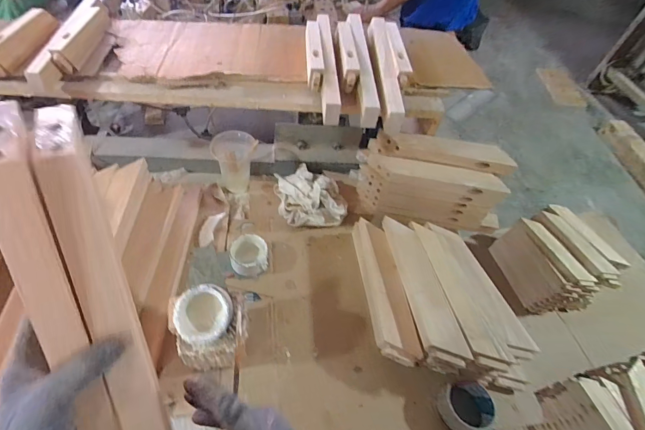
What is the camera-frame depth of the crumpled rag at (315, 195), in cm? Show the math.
Opposite edges: (278, 206), (347, 206)
Real size across the line of sight ≈ 17.7 cm
Size in the image = 347 - 278 = 69 px
Focal length ≈ 350 px
Depth = focal length · real size / size in the image = 350 · 17.7 / 69 = 89.8 cm
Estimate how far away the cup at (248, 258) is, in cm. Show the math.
Opposite edges: (248, 233), (248, 277)
Real size across the line of sight ≈ 10.1 cm
Size in the image = 277 - 233 = 44 px
Depth = focal length · real size / size in the image = 350 · 10.1 / 44 = 80.3 cm
